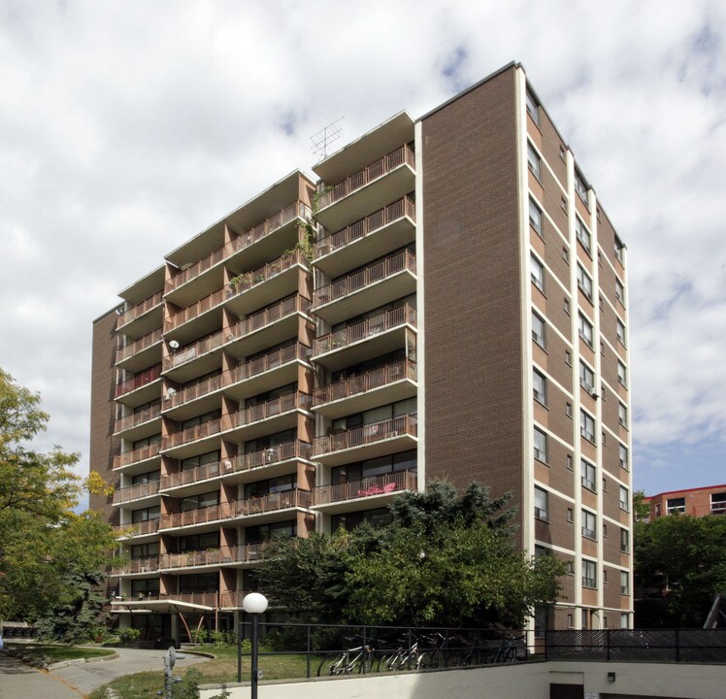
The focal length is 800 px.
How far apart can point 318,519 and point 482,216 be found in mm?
14798

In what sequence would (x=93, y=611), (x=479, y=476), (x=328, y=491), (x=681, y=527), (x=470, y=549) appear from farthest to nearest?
(x=681, y=527) → (x=93, y=611) → (x=328, y=491) → (x=479, y=476) → (x=470, y=549)

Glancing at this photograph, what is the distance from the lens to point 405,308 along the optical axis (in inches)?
1299

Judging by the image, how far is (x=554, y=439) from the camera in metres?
31.6

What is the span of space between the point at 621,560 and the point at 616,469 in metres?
4.51

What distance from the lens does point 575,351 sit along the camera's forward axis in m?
35.5

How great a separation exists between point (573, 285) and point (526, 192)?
23.0ft

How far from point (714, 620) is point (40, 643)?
30048 mm

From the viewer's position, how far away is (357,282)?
36.0m

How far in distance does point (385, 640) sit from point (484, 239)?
17.1 meters

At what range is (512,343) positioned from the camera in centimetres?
2995

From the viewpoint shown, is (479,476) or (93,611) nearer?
(479,476)

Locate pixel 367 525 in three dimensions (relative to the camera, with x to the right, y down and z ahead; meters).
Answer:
(0.15, 6.18, 27.97)

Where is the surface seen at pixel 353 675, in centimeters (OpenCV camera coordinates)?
(-20, 712, 1742)

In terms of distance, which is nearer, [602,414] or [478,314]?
[478,314]

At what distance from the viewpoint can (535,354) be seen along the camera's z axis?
100 ft

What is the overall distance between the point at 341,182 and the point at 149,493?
835 inches

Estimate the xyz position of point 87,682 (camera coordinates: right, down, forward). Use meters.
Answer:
(-7.36, 8.89, 21.30)

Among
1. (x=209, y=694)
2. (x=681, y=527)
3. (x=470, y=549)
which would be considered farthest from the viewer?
(x=681, y=527)

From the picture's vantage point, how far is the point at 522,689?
76.9 ft

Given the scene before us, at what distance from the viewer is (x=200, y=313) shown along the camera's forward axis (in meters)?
44.1

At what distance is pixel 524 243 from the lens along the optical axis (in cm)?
3055

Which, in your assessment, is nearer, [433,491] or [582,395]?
[433,491]
